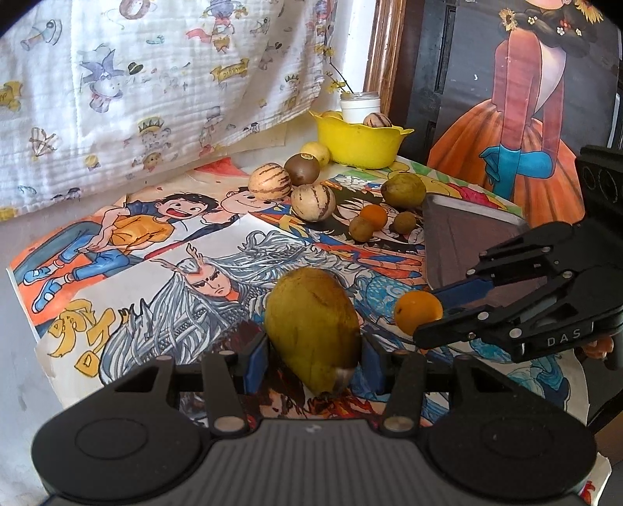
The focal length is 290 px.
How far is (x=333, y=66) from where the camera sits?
1.743ft

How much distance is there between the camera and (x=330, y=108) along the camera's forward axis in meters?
0.604

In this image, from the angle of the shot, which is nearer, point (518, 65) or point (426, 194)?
point (426, 194)

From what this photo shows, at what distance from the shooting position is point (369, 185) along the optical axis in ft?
1.576

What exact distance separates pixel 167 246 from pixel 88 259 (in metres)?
0.081

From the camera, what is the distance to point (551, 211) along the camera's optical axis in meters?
0.691

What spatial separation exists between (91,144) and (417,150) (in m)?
0.879

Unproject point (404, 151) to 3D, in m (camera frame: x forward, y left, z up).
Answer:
(0.853, -0.296, 0.388)

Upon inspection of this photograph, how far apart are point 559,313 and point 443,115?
2.754 feet

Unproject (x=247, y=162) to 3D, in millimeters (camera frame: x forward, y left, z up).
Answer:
(487, 120, 194)

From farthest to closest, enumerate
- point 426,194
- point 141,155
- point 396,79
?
point 396,79 > point 426,194 > point 141,155

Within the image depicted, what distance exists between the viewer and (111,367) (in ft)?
0.410

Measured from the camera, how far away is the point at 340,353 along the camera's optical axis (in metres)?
0.136

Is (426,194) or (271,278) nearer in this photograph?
(271,278)

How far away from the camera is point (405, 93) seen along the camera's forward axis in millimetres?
743

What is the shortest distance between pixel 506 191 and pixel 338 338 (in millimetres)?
900

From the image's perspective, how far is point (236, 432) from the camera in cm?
5.5
